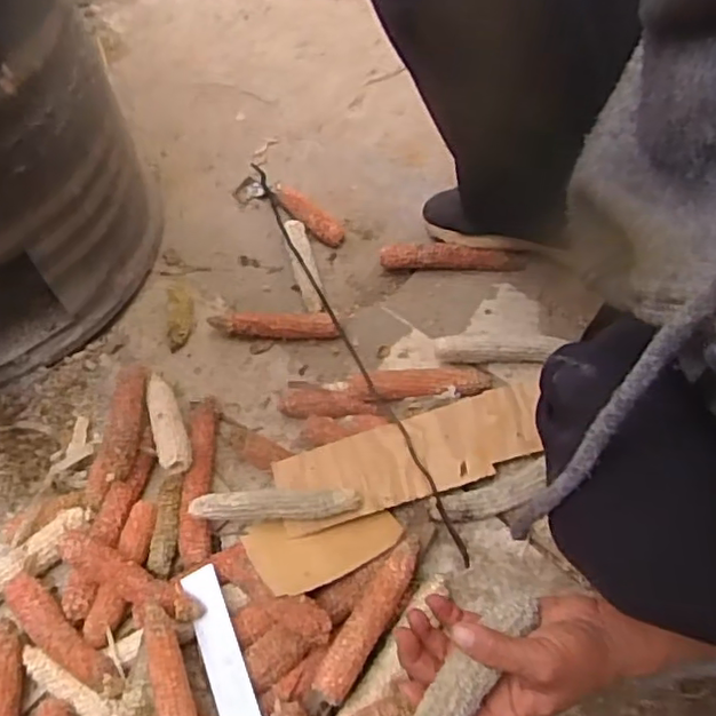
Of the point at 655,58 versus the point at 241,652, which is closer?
the point at 655,58

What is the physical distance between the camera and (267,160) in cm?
89.0

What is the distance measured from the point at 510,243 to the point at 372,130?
0.268m

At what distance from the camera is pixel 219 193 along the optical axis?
874 mm

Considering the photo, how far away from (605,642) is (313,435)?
0.332m

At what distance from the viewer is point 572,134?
1.917ft

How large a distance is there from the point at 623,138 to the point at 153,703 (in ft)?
1.671

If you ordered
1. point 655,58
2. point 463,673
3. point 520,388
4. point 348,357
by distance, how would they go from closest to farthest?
point 655,58 → point 463,673 → point 520,388 → point 348,357

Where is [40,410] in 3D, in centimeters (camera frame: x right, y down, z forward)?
(-33.0, 5.4, 71.1)

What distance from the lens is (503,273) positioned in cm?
76.2

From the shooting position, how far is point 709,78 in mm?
244

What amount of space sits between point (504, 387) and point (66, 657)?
444mm

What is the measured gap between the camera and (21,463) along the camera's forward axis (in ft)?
2.225

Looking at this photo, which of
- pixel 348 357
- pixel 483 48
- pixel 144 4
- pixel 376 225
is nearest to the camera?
pixel 483 48

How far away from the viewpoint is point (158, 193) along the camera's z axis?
0.879m

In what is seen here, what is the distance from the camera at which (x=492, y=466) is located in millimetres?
623

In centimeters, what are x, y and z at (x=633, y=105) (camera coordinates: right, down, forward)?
(15.7, -14.4, 39.1)

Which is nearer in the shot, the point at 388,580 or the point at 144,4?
the point at 388,580

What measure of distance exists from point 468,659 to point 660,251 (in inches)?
10.83

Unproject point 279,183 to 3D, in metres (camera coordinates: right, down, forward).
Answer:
(-0.098, -0.218, 0.856)

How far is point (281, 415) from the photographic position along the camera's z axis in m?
0.696

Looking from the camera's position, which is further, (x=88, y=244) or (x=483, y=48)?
(x=88, y=244)

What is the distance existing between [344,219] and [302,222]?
5.4 centimetres
